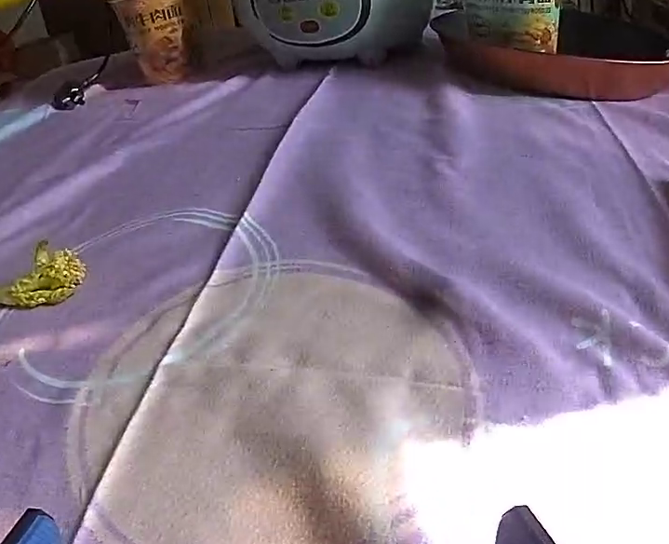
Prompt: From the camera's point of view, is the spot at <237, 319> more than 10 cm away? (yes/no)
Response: Yes

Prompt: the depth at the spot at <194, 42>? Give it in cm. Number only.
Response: 60.7

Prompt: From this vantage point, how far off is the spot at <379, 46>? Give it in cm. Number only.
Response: 53.5

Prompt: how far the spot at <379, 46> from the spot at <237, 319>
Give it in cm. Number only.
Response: 39.3

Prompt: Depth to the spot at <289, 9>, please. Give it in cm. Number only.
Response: 50.4

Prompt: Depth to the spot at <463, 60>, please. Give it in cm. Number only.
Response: 48.0

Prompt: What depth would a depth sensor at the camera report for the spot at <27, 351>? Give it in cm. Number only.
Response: 23.9

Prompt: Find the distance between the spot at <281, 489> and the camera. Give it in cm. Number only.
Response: 16.7

